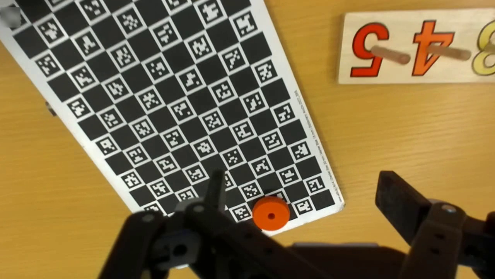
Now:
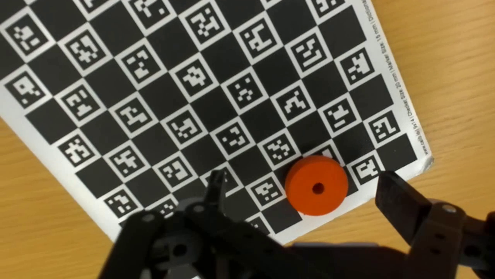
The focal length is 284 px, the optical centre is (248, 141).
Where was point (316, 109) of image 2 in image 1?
[274, 171]
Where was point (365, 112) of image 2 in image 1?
[304, 175]
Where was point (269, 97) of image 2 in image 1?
[247, 162]
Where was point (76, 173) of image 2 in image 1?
[129, 192]
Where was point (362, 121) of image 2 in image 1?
[302, 179]
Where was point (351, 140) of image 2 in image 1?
[295, 189]
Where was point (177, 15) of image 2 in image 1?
[197, 115]
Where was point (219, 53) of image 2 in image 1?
[220, 136]
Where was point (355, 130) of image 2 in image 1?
[297, 184]
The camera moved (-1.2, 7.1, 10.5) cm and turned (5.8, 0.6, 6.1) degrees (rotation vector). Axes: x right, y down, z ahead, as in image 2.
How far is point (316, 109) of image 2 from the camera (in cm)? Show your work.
Match in image 1: (274, 171)
Lens distortion: small
With the camera's turn undone = (274, 171) rotated by (-5.8, -0.6, -6.1) degrees = (276, 198)
Disparity in y = 198 − 109 = 89 px
Pixels from centre = 198 − 141 = 57 px
Depth = (focal length × move down − pixels from centre × move ahead) ÷ disparity = (284 × 7.1 − 57 × 10.5) ÷ 89 = (2016.4 − 598.5) ÷ 89 = 1417.9 ÷ 89 = 15.9 cm
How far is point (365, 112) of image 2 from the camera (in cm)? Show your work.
Match in image 1: (304, 175)
Lens distortion: small
With the camera's turn undone = (304, 175) rotated by (-5.8, -0.6, -6.1) degrees = (307, 198)
Disparity in y = 198 − 112 = 86 px
Pixels from centre = 198 − 141 = 57 px
Depth = (focal length × move down − pixels from centre × move ahead) ÷ disparity = (284 × 7.1 − 57 × 10.5) ÷ 86 = (2016.4 − 598.5) ÷ 86 = 1417.9 ÷ 86 = 16.5 cm
